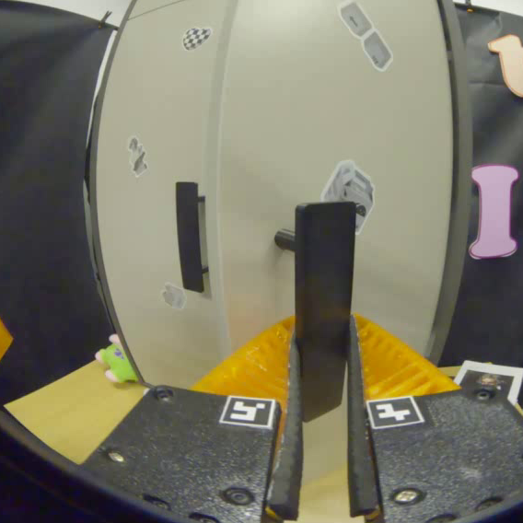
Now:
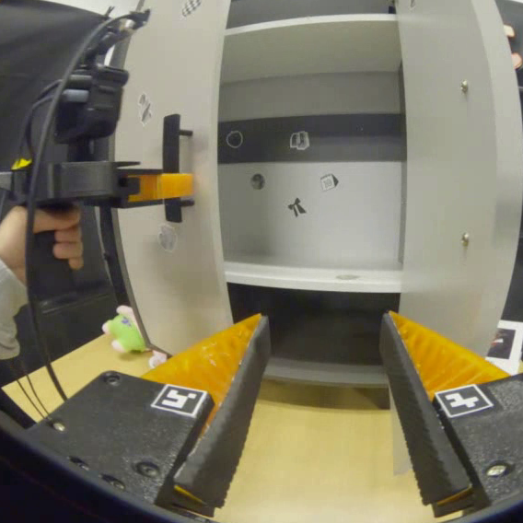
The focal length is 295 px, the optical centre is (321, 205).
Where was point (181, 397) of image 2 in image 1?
on the gripper
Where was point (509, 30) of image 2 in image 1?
out of view
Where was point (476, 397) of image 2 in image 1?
on the gripper
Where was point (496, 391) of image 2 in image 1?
on the gripper
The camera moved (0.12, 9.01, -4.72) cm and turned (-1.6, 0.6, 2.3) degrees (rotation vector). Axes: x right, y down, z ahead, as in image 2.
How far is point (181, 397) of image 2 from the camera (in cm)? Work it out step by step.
Match in image 1: it moves with the camera, so can't triangulate
Estimated depth ≈ 6.4 cm
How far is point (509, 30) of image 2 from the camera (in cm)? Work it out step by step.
Match in image 1: out of view, so can't triangulate
Estimated depth ≈ 82.1 cm
